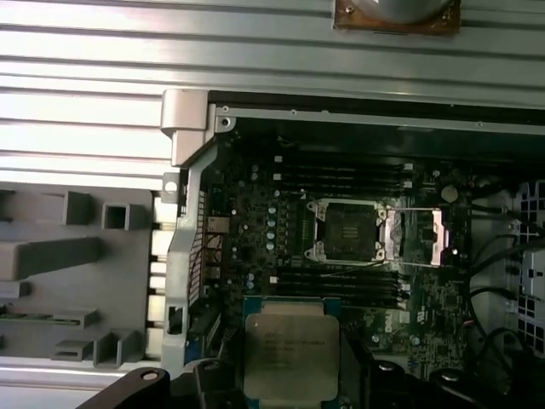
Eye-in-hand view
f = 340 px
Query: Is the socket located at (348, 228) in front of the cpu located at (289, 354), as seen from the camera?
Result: no
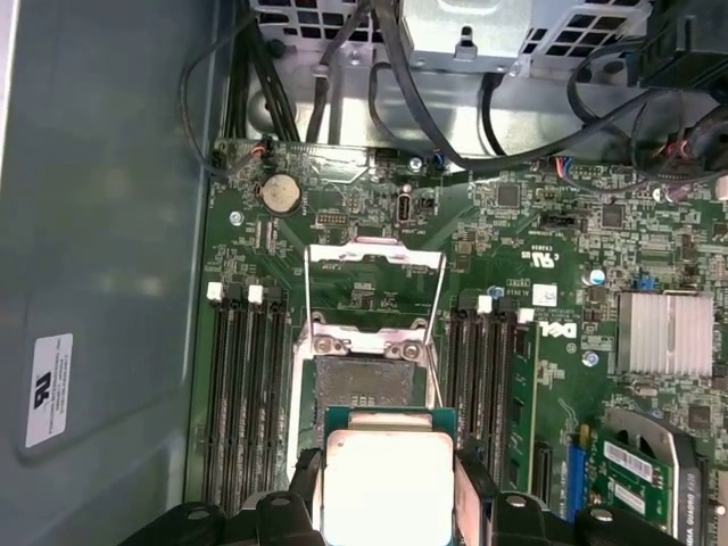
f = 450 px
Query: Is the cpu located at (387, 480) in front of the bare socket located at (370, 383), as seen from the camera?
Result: yes
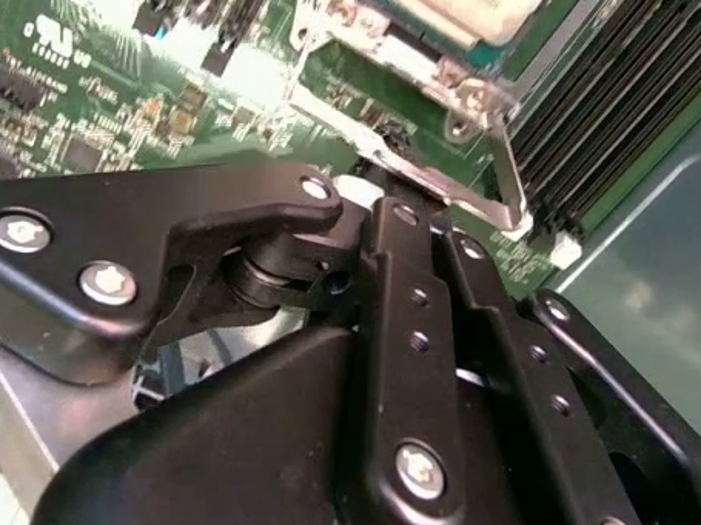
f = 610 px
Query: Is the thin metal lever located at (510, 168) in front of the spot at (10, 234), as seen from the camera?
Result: no
